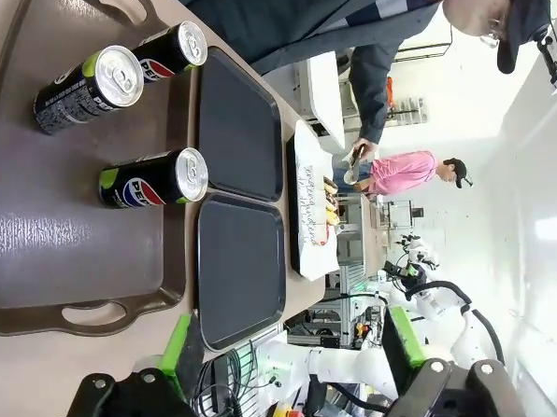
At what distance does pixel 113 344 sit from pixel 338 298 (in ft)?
7.499

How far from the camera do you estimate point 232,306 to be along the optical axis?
58.0 cm

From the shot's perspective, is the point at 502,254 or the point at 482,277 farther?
the point at 482,277

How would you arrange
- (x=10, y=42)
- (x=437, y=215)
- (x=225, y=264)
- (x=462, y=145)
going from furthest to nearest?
1. (x=437, y=215)
2. (x=462, y=145)
3. (x=225, y=264)
4. (x=10, y=42)

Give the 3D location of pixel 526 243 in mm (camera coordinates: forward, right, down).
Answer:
(2596, 2348, 335)

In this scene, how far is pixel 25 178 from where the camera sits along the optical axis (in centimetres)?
25.6

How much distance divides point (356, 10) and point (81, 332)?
0.756 m

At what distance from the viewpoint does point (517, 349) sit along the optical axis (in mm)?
2538

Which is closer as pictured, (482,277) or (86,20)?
(86,20)

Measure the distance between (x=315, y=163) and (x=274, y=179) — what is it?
0.764ft

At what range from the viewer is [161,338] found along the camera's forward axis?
0.410 meters

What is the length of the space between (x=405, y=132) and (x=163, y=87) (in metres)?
3.847

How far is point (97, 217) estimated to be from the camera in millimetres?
338

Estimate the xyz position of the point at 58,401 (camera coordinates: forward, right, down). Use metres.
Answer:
(0.251, -0.223, 0.196)

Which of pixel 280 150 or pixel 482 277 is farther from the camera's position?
pixel 482 277

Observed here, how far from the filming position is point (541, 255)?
7.461 feet

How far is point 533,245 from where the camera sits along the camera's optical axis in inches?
96.98

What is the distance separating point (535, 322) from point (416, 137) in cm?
246.8

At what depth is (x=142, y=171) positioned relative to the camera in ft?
1.008

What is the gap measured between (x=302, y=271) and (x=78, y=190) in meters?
0.618

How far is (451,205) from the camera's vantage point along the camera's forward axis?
3.879m

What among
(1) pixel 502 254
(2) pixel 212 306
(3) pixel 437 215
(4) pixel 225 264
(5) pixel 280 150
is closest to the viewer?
(2) pixel 212 306

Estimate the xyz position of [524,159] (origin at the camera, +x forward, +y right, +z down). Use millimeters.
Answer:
(2601, 2336, -462)
